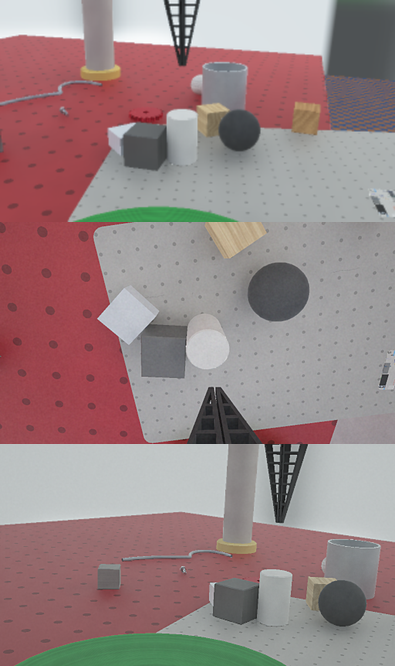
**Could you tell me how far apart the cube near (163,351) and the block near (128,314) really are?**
approx. 5.1 cm

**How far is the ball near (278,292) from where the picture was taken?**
approx. 19.7 cm

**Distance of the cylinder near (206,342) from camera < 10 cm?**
no

